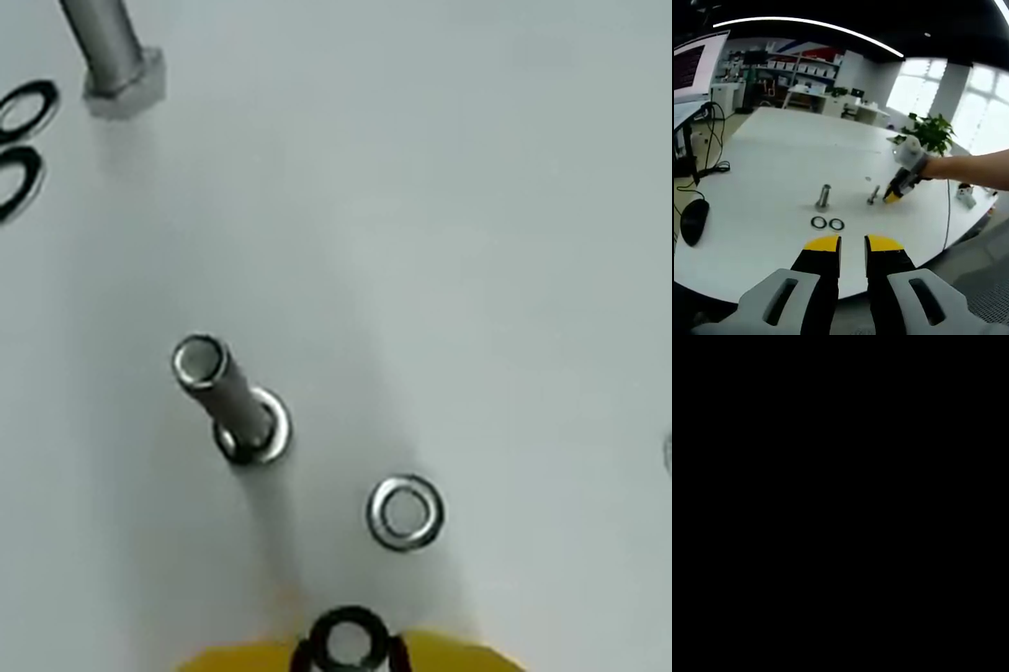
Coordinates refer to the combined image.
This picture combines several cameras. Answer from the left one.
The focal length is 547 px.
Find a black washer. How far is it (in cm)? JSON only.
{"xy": [348, 642], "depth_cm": 12.7}
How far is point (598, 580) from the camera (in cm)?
12.9
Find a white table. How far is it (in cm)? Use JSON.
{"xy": [572, 94], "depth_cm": 17.2}
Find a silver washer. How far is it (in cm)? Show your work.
Position in the image: (405, 513)
Endpoints: (366, 513), (443, 513)
Apparent size = 443 - 366 = 77 px
True size ~ 2.0 cm
Distance = focal length * true size / apparent size = 547 * 2.0 / 77 = 14.2 cm
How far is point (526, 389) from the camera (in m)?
0.142
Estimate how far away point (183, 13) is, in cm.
18.8
